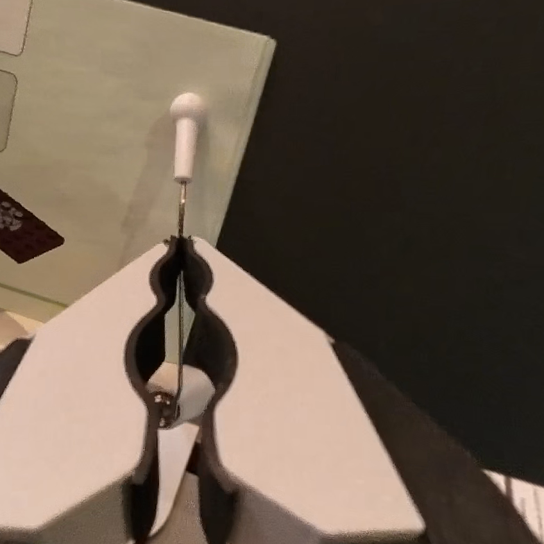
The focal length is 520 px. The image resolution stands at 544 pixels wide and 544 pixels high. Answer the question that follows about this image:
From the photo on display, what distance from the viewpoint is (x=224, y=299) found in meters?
0.106

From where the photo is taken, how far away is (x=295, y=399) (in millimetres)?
84

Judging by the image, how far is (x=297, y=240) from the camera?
164 millimetres

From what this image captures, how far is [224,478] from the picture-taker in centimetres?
7.0

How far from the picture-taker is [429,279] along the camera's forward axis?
0.170m

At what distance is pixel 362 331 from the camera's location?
17.2 centimetres
